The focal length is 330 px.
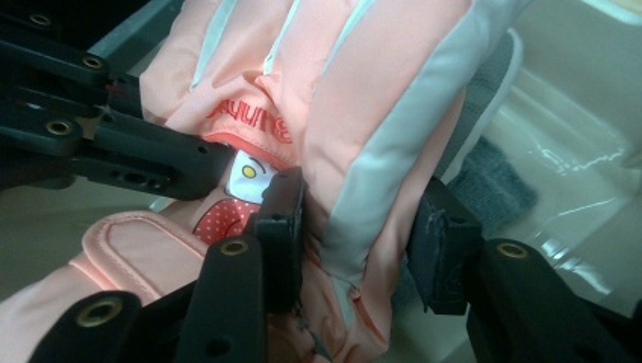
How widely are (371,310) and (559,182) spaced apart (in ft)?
0.421

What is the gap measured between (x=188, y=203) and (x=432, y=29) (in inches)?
3.00

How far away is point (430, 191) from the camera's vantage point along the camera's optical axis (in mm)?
84

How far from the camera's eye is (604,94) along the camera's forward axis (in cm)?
14.8

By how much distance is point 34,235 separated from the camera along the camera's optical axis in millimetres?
159

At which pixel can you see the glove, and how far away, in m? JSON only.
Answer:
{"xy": [364, 114], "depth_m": 0.068}

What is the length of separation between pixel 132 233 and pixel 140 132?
0.031 metres

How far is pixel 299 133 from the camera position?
0.275 ft

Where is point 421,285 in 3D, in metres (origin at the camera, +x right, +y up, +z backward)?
(0.025, -0.026, -0.082)

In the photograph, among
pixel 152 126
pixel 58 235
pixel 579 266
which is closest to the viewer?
pixel 152 126

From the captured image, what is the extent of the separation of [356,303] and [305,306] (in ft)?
0.052

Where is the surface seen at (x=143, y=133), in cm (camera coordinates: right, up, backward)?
(-5.1, 1.4, -9.4)

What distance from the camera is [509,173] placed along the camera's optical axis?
164mm

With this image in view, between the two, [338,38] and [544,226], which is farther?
[544,226]

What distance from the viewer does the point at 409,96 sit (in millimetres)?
64

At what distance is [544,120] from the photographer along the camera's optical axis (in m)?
0.167

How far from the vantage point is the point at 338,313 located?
85 millimetres

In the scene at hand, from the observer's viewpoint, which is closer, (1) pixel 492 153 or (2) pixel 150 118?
(2) pixel 150 118
